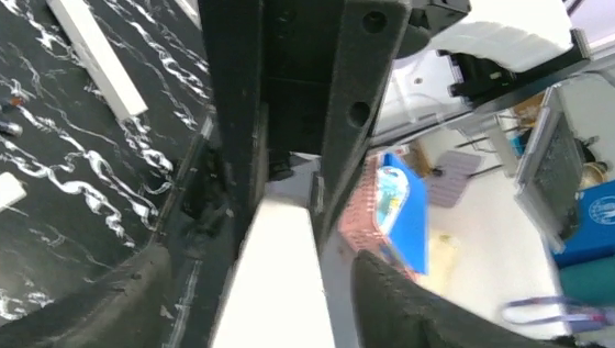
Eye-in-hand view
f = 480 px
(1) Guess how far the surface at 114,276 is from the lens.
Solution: 10.5 cm
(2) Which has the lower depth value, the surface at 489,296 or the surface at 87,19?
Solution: the surface at 87,19
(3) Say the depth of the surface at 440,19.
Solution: 30.9 cm
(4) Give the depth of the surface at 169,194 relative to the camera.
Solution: 57.6 cm
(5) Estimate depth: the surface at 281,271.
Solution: 10.8 cm
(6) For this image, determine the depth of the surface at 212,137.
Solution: 68.6 cm
